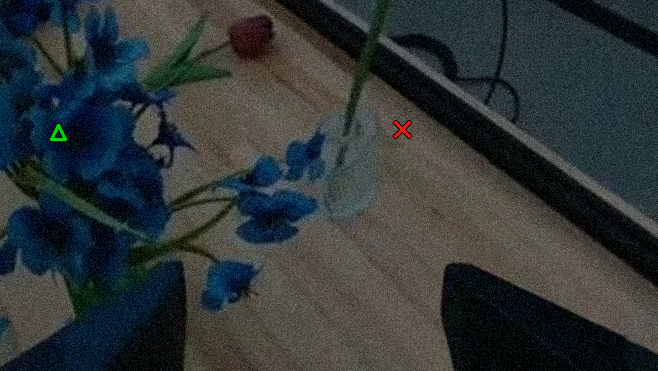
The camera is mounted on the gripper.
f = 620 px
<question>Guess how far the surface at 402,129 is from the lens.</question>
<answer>551 mm</answer>
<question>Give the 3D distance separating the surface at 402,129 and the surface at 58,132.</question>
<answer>371 mm</answer>
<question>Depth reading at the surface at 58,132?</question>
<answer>219 mm</answer>
